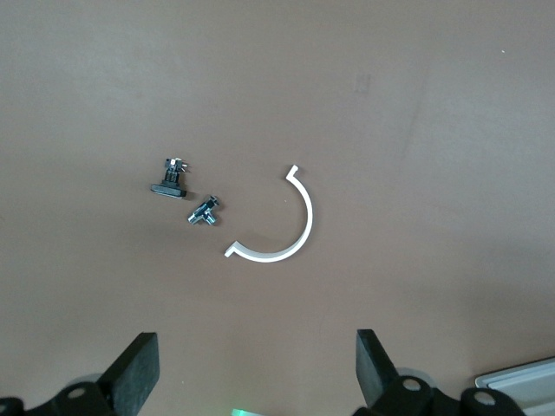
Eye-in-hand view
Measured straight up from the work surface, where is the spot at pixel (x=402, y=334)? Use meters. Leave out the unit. 0.000
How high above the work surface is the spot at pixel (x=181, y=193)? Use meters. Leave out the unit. 0.019
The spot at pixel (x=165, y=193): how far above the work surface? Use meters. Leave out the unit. 0.019
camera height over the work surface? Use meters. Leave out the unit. 0.562
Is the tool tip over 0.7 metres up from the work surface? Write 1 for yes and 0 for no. 0
